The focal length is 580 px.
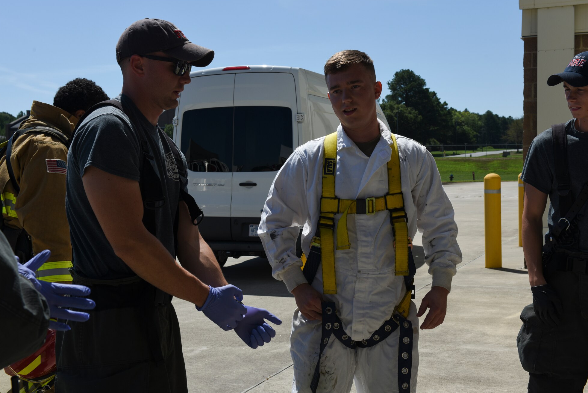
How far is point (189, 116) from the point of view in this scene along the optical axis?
809 centimetres

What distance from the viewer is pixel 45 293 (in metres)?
1.50

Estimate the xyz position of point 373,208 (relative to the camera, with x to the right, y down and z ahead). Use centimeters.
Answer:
(35, 5, 257)

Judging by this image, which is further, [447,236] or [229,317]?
[447,236]

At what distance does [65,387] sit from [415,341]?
1455 millimetres

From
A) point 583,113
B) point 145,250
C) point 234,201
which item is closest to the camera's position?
point 145,250

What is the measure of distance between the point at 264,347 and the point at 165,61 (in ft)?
10.9

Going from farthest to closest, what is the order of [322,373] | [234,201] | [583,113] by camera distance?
1. [234,201]
2. [583,113]
3. [322,373]

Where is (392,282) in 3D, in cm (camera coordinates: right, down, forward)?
(44, 38, 259)

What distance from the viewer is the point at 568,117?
298 inches

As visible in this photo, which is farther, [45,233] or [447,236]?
[45,233]

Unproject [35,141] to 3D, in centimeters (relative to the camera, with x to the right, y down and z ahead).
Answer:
(-156, -33, 350)

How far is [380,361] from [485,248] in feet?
22.5

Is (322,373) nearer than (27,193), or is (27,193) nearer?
(322,373)

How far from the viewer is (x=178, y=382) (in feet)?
7.61

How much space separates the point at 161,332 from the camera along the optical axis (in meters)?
2.22

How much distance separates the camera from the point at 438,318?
8.62 ft

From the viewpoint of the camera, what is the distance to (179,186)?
245 centimetres

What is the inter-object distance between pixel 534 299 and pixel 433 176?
882 mm

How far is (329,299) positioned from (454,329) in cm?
327

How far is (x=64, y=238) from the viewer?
3.39 metres

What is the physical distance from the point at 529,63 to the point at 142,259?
7366 mm

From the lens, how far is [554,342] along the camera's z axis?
2910mm
